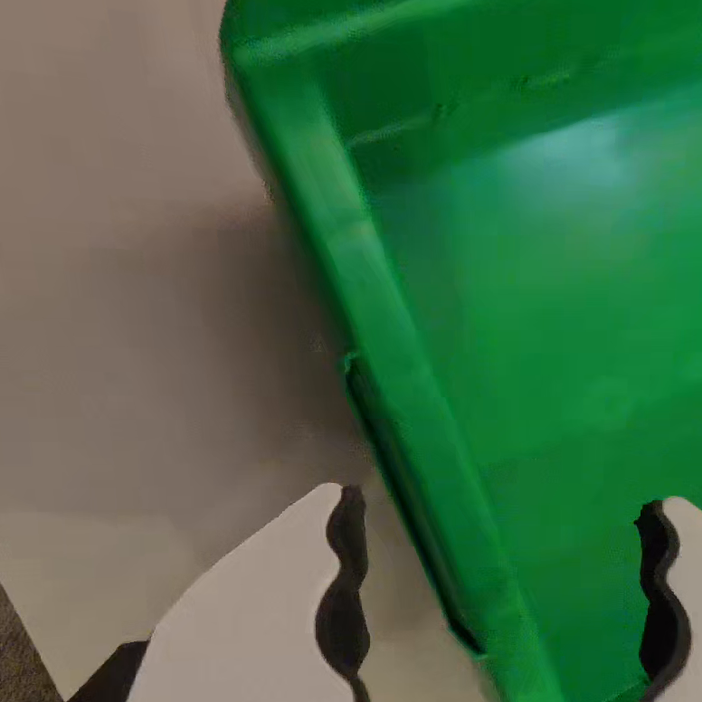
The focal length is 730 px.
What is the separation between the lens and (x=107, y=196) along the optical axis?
0.712 feet

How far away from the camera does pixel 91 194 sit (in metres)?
0.217

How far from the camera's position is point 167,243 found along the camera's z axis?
0.217m

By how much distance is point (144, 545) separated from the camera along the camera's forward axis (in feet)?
0.677

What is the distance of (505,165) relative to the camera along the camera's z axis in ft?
0.743

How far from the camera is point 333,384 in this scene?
217mm

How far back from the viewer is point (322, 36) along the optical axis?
172 millimetres

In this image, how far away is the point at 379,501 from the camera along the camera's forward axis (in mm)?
215
